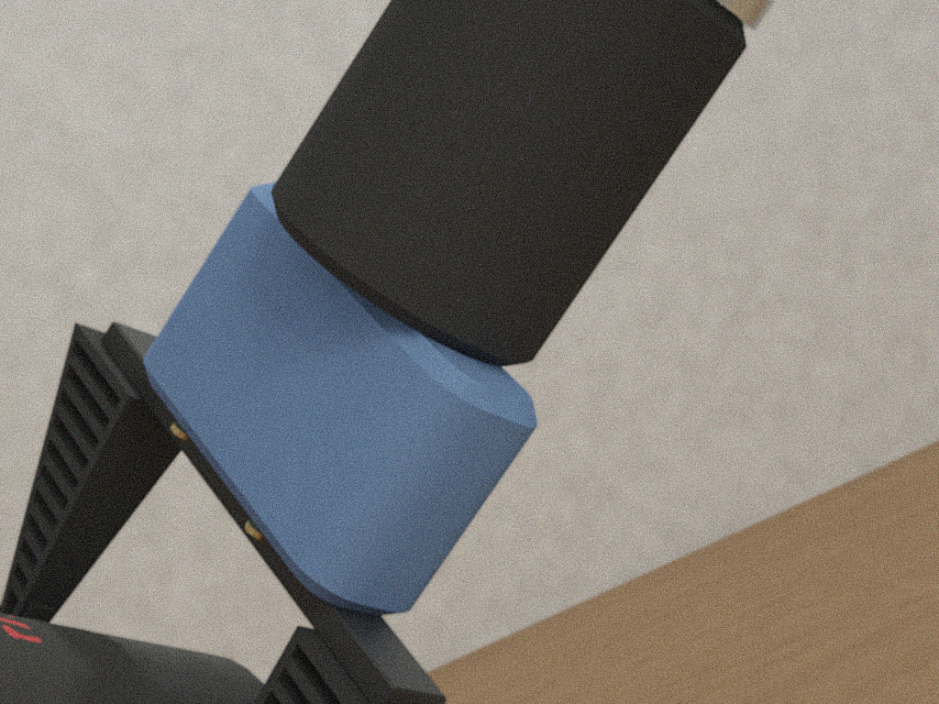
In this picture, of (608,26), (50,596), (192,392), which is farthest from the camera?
(50,596)

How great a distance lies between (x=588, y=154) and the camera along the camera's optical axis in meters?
0.304

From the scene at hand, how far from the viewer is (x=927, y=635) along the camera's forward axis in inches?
120.89

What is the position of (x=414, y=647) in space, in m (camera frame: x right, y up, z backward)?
(-0.115, -0.614, -3.611)

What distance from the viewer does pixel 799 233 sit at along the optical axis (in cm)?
396.1

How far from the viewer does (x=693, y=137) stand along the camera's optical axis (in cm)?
383.6

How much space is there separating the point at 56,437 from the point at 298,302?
0.084 meters

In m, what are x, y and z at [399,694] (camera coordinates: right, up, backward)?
(-0.012, -0.059, -0.300)

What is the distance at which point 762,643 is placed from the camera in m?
3.255

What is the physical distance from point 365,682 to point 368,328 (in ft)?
0.207

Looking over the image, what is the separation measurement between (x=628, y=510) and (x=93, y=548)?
3.465m

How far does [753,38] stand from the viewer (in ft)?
12.757

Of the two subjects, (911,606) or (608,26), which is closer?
(608,26)

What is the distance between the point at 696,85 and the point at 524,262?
44 millimetres

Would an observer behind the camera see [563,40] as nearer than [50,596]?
Yes

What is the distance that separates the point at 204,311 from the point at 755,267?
143.24 inches

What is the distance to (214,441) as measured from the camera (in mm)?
337

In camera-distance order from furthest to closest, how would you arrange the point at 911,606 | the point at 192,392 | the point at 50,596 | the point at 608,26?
1. the point at 911,606
2. the point at 50,596
3. the point at 192,392
4. the point at 608,26

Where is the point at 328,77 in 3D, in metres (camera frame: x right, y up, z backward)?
(-0.282, 0.549, -3.480)

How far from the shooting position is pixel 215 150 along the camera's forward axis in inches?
133.51

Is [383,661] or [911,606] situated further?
[911,606]

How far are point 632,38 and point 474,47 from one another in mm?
27

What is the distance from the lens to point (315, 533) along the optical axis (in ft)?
1.021
